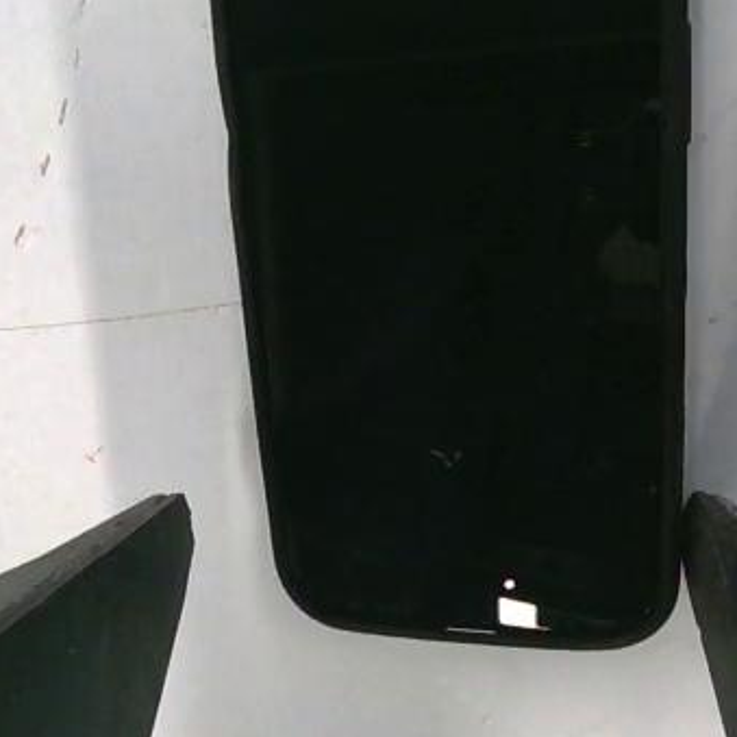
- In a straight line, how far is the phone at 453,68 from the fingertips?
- 0.074 m
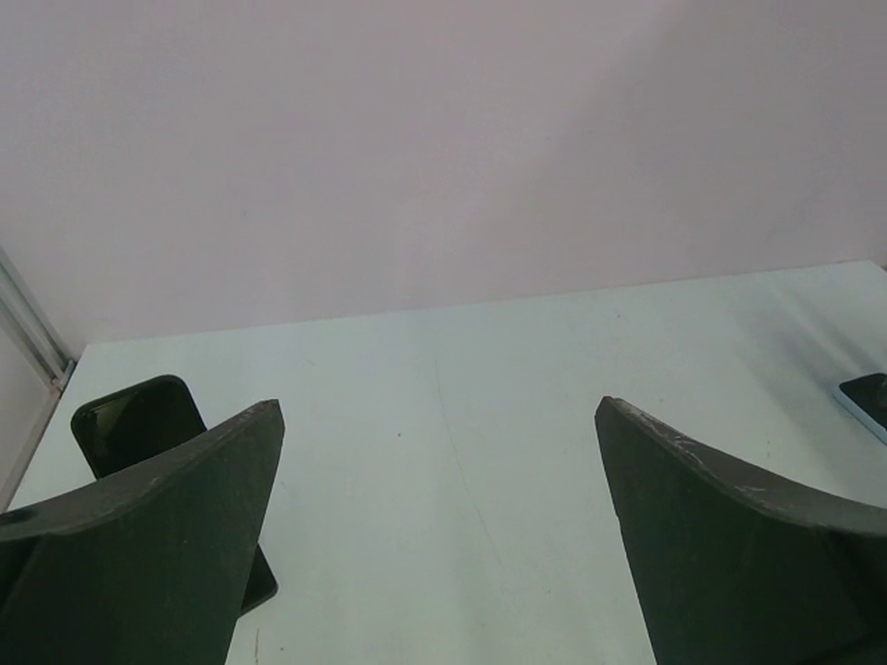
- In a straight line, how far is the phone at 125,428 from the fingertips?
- 0.313 m
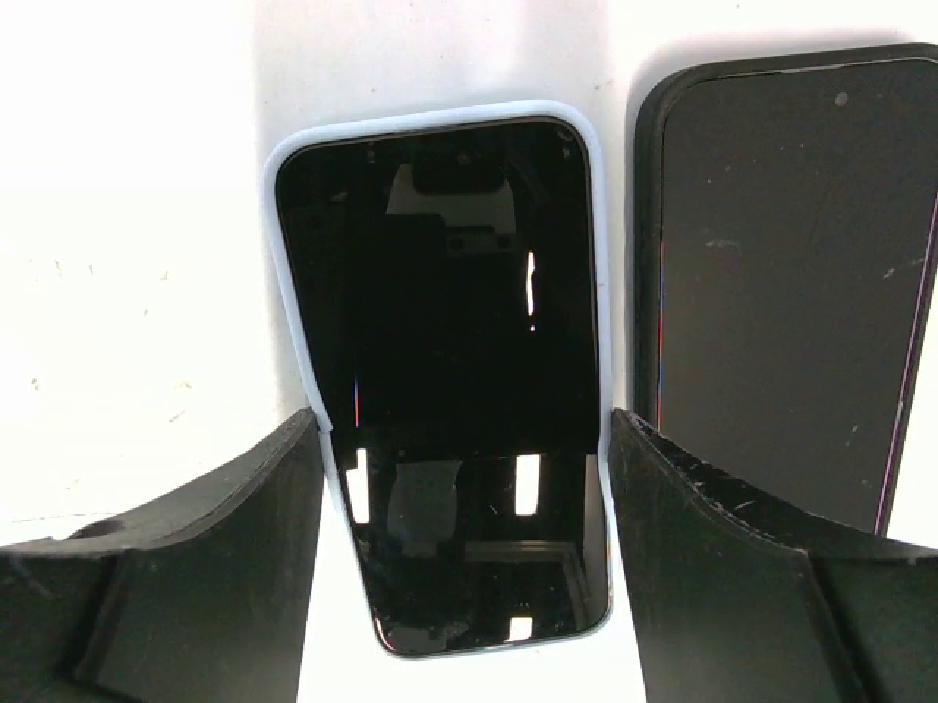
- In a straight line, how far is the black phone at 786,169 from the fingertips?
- 0.098 m
